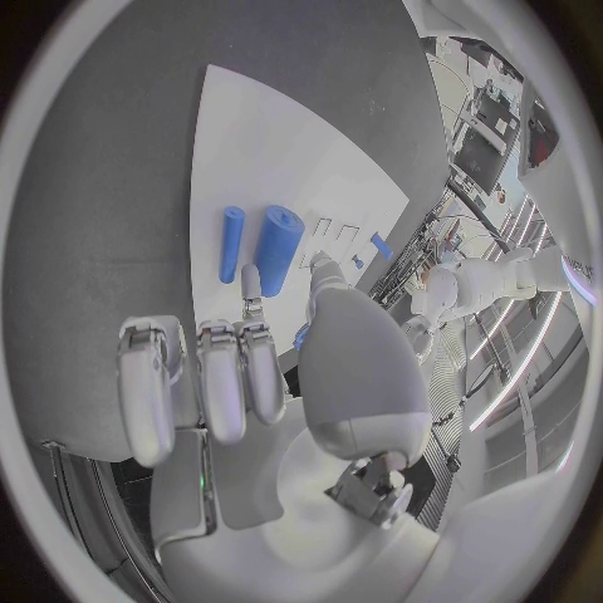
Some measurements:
The distance from the camera to the surface at 364,249 exceeds that to the thicker cylinder located at 277,248 by 18.1cm.
The picture puts the surface at 189,199 at a depth of 9.2cm.
From the lens, the surface at 162,274 is about 11.1cm away.
Out of the surface at 353,273 and the surface at 421,220, the one further from the camera is the surface at 421,220.
The estimated depth of the surface at 166,224 from the camera is 9.1cm.
